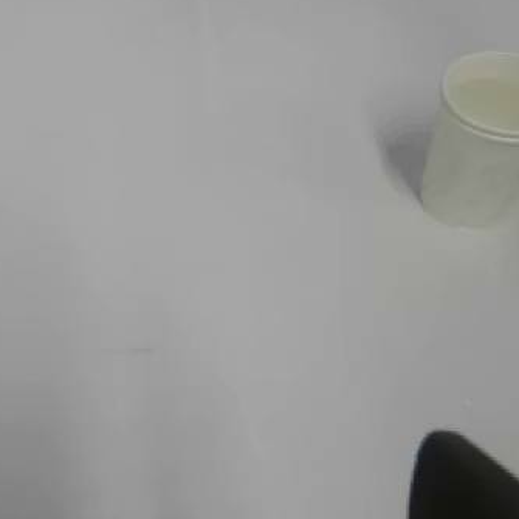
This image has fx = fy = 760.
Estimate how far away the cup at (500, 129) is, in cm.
41.7
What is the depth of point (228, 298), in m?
0.418
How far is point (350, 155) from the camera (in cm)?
49.6
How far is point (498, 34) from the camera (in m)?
0.587
